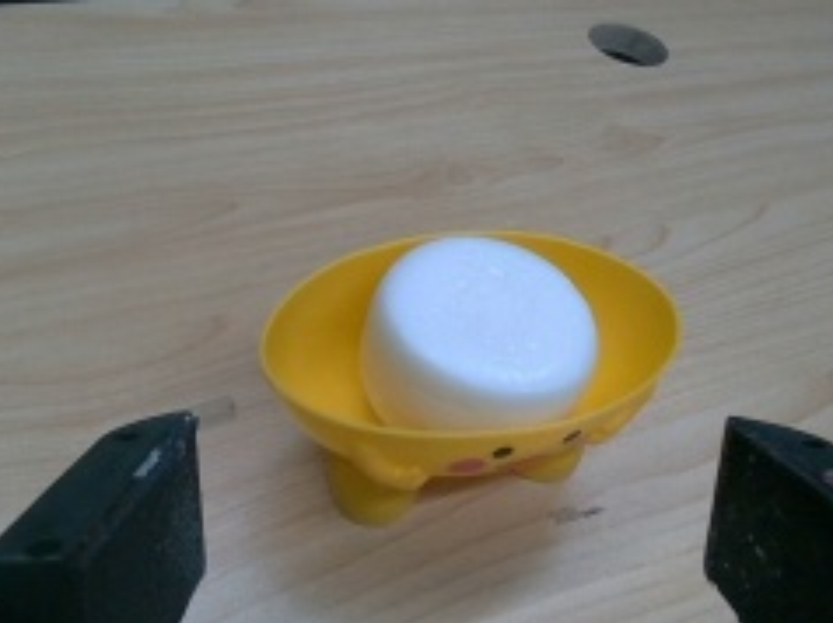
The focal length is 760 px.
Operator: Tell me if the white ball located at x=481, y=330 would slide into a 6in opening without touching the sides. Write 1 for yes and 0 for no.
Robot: 1
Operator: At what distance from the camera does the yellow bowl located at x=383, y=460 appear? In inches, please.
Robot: 7.8in
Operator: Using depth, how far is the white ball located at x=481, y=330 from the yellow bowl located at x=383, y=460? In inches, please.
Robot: 1.7in
